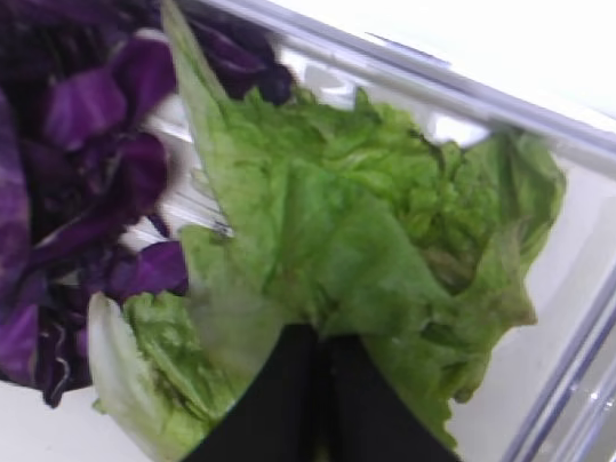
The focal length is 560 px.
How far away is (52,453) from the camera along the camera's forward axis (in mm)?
203

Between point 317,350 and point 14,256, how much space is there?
0.296 feet

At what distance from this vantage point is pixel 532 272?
0.520 feet

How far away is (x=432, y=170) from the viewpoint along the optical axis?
141 millimetres

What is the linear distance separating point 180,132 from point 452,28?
7.8cm

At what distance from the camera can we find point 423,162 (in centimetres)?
14.2

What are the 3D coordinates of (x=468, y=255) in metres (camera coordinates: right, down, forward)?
(0.039, 0.006, 0.134)

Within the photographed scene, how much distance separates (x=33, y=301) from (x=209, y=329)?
6.2cm

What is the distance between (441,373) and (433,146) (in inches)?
2.24

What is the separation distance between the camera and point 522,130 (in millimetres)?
135

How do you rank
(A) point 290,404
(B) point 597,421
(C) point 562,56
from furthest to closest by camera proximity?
(B) point 597,421
(C) point 562,56
(A) point 290,404

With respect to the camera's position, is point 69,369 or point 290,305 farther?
point 69,369

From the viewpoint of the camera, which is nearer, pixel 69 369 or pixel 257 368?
pixel 257 368

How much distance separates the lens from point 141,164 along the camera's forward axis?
15.4 cm

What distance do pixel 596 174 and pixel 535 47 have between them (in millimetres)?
38

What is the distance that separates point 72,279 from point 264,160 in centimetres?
7.6

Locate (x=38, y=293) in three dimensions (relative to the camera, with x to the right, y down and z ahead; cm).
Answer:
(-7.5, 1.7, 15.8)

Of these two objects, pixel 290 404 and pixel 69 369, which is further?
pixel 69 369

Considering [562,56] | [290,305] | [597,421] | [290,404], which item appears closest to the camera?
[290,404]

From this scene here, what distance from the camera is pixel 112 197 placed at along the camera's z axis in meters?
0.158

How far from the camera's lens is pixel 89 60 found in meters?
0.142

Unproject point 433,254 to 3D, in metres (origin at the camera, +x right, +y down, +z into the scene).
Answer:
(0.030, 0.006, 0.134)

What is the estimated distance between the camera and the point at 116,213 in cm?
16.0
